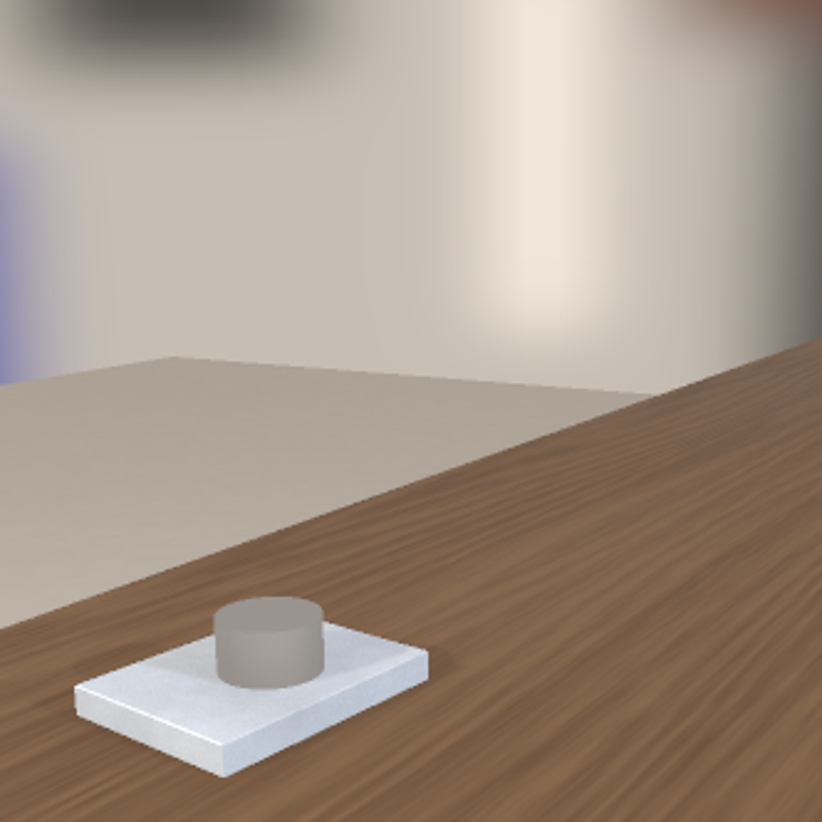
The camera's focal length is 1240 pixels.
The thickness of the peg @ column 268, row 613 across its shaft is 3.4 cm.
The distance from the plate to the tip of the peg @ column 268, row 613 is 1.8 cm.
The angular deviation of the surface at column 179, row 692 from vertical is 90°.
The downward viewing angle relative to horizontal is 10°.
